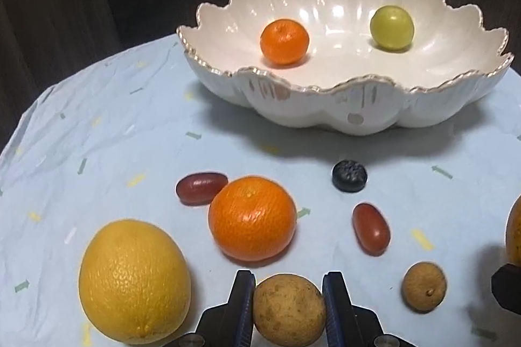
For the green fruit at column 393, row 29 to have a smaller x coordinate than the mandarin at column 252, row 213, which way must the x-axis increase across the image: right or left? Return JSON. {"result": "left"}
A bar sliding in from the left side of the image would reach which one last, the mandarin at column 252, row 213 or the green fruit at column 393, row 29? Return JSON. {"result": "the green fruit"}
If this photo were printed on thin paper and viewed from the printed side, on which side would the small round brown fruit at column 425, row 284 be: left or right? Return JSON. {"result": "right"}
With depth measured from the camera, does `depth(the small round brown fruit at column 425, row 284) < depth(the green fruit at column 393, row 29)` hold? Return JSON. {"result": "yes"}
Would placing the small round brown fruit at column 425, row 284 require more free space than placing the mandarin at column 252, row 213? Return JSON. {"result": "no"}
